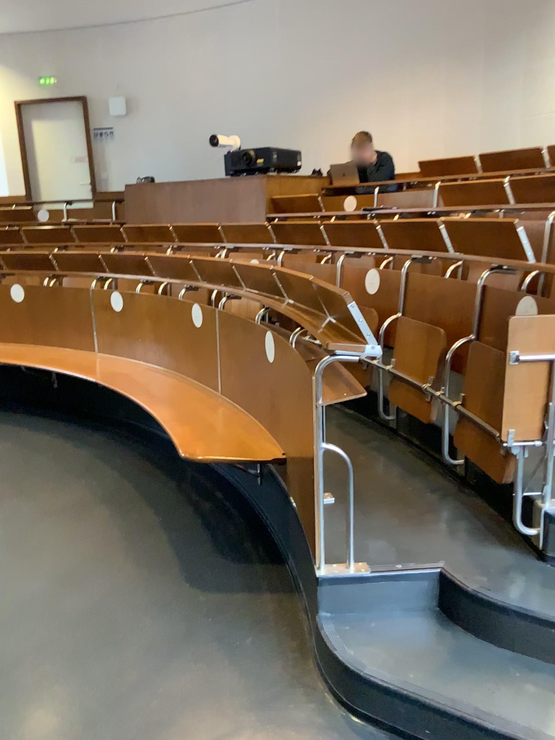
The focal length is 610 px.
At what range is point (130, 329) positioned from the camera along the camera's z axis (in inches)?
173

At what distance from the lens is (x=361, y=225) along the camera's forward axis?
3.72 meters

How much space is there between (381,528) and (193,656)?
0.80 metres

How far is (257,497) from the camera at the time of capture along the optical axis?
2.98 meters

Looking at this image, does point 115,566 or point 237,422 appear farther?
point 237,422

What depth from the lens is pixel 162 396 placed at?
3.42 m

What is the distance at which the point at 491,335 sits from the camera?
2.53 metres

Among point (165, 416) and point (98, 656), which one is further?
point (165, 416)

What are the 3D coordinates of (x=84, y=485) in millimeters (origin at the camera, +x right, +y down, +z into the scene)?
(-1083, 696, 3459)

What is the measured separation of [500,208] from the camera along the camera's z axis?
2721mm

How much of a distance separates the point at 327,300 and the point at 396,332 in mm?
625

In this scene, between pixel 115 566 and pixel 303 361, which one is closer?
pixel 303 361

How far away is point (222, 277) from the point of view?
3525mm

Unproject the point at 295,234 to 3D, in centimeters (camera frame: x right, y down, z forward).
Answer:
(13, -89, 430)

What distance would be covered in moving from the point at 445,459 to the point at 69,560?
173cm

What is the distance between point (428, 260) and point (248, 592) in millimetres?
1759

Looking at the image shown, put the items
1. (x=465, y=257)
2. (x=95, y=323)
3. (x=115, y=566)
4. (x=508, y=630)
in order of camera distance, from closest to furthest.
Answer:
(x=508, y=630), (x=115, y=566), (x=465, y=257), (x=95, y=323)

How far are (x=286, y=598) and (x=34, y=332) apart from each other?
324cm

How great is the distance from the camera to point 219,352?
344 centimetres

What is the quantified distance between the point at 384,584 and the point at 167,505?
4.85 feet

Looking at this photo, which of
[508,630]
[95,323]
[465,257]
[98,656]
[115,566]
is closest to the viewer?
[508,630]

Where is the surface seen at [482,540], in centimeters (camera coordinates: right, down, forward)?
(74, 64, 220)

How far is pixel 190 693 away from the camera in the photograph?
6.41ft
